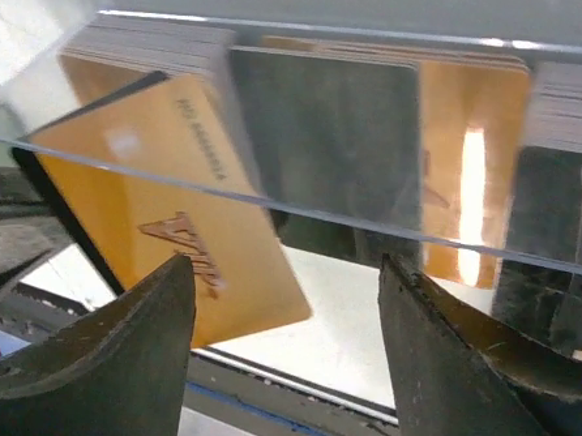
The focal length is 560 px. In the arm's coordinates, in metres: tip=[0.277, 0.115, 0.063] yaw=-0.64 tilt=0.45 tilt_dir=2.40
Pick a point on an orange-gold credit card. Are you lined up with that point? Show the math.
Orange-gold credit card: pixel (150, 129)
Where the gripper would land: (353, 147)
Offset right in the image ≈ -0.046 m
Offset up in the image ≈ 0.021 m
Image right, in the arm's axes = (cos(yaw), sin(yaw)) = (cos(-0.64), sin(-0.64)) = (0.802, -0.597)
Image up, in the arm's axes = (-sin(yaw), cos(yaw)) = (0.597, 0.802)
Move = offset right × image right + offset up × image up = -0.046 × (0.802, -0.597) + 0.021 × (0.597, 0.802) = (-0.024, 0.044) m
New position = tip + move = (0.277, 0.115) + (-0.024, 0.044) = (0.253, 0.159) m
Length of the move = √((-0.024)² + 0.044²) = 0.050 m
Lined up (within 0.02 m)? 0.050 ≥ 0.02, so no
